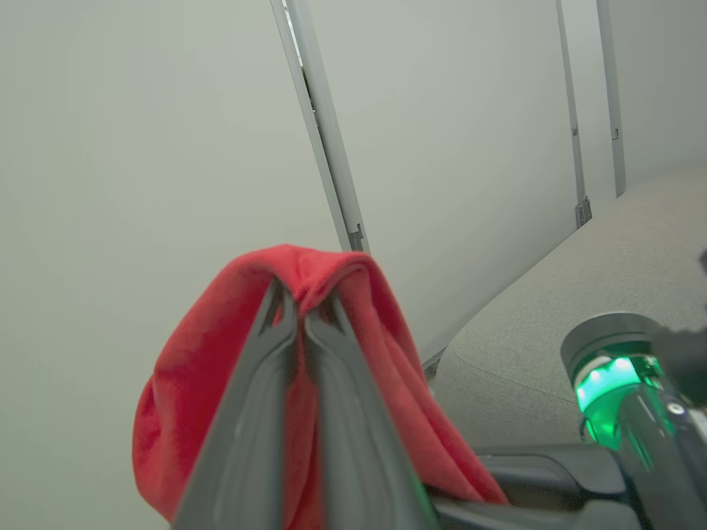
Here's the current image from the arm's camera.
Query: Relative to pixel (73, 388), how far back does pixel (554, 231) sit? Tell me briefly.
Result: 883mm behind.
Query: Tell me the distance between the camera and pixel (443, 48). Tell me briefly.
Result: I'd say 887mm.
Query: Determine whether pixel (0, 304) is located at a distance greater than 200mm from the camera. (yes/no)
Result: yes
Query: what depth is pixel (577, 44) at
Tell me briefly.
Result: 1256mm from the camera.
Query: Distance, pixel (0, 304) to pixel (73, 388)? Tell me briefly.
Result: About 152mm, straight-line.
Query: I'd like the distance from the camera to pixel (470, 432). Tell me briefly.
Result: Maybe 539mm.
Query: how about pixel (252, 140), is it farther than 1000mm from the camera
(yes/no)
Result: no
